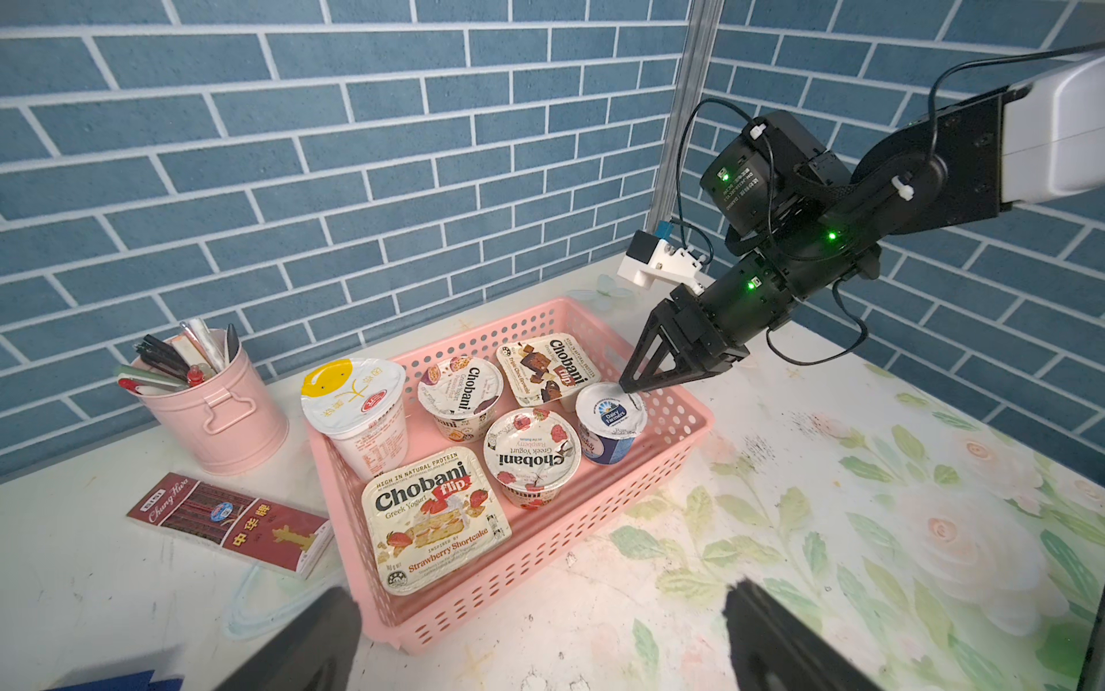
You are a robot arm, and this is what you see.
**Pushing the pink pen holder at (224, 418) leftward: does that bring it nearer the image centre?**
no

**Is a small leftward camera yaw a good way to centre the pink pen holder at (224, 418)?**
yes

